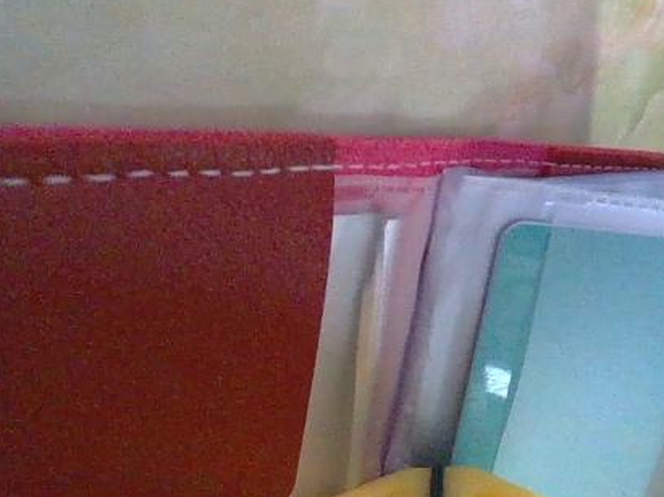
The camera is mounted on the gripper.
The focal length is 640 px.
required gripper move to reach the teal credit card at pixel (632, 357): 3 centimetres to the right, 1 centimetre up and 1 centimetre forward.
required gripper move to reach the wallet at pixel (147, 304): 2 centimetres to the left, 4 centimetres up and 3 centimetres back.
